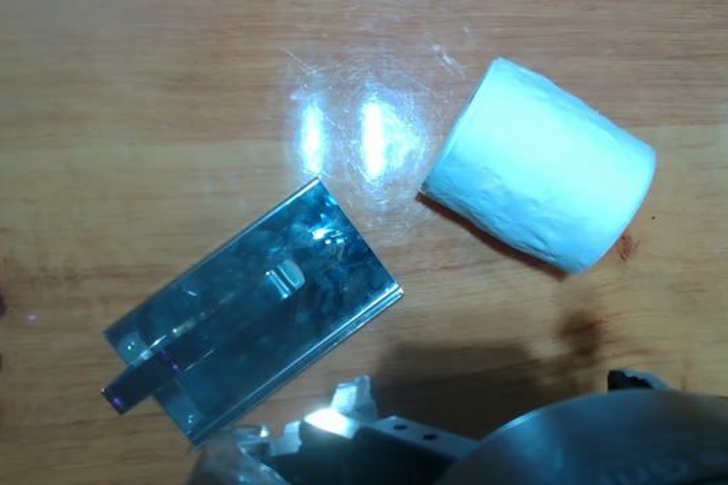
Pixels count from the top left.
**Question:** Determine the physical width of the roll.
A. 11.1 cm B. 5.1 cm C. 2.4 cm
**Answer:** A

